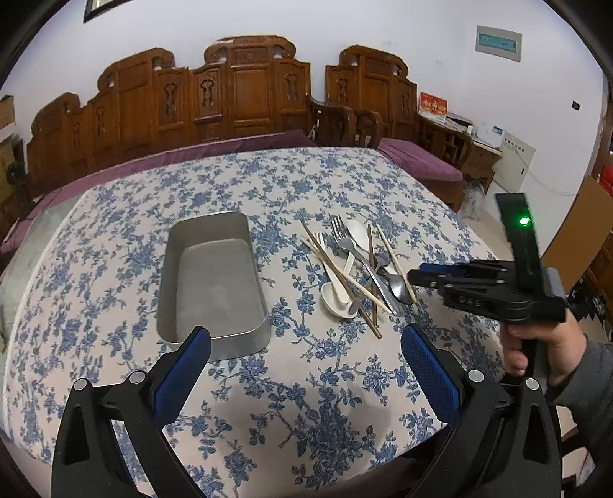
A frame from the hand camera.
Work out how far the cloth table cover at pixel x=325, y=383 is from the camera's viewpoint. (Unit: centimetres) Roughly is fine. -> 23 cm
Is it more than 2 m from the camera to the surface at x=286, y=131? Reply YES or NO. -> NO
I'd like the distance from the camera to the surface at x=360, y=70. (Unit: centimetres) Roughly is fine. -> 111 cm
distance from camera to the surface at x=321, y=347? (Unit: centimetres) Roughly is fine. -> 26 cm
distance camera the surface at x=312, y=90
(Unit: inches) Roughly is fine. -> 47 in
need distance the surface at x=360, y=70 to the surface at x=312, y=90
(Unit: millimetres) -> 354 mm
